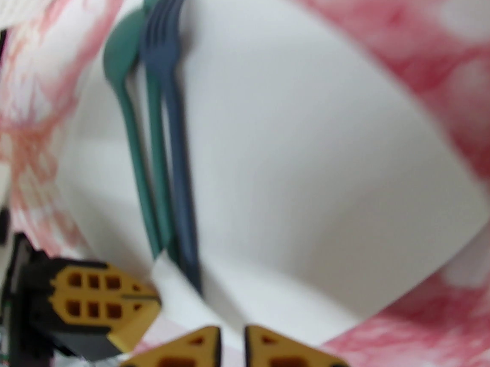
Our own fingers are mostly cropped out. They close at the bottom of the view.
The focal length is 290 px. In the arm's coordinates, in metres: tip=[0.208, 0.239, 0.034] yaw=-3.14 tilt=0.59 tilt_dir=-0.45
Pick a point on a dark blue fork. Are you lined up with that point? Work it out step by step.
Dark blue fork: pixel (160, 40)
Spot straight below the gripper: (279, 294)
Error right in the image ≈ -0.046 m
Error up in the image ≈ 0.109 m
Image right, in the arm's axes = (cos(yaw), sin(yaw)) = (cos(-3.14), sin(-3.14)) = (-1.000, -0.002)
Image up, in the arm's axes = (-sin(yaw), cos(yaw)) = (0.002, -1.000)
Move = error right × image right + error up × image up = -0.046 × (-1.000, -0.002) + 0.109 × (0.002, -1.000) = (0.046, -0.109) m
New position = tip + move = (0.208, 0.239) + (0.046, -0.109) = (0.254, 0.130) m
Length of the move = √(0.046² + (-0.109)²) = 0.118 m
Lined up (within 0.02 m)? 0.118 ≥ 0.02, so no
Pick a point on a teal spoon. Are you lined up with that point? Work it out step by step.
Teal spoon: pixel (120, 56)
Spot straight below the gripper: (279, 294)
Error right in the image ≈ -0.075 m
Error up in the image ≈ 0.109 m
Image right, in the arm's axes = (cos(yaw), sin(yaw)) = (cos(-3.14), sin(-3.14)) = (-1.000, -0.002)
Image up, in the arm's axes = (-sin(yaw), cos(yaw)) = (0.002, -1.000)
Move = error right × image right + error up × image up = -0.075 × (-1.000, -0.002) + 0.109 × (0.002, -1.000) = (0.075, -0.109) m
New position = tip + move = (0.208, 0.239) + (0.075, -0.109) = (0.283, 0.130) m
Length of the move = √(0.075² + (-0.109)²) = 0.132 m
Lined up (within 0.02 m)? 0.132 ≥ 0.02, so no
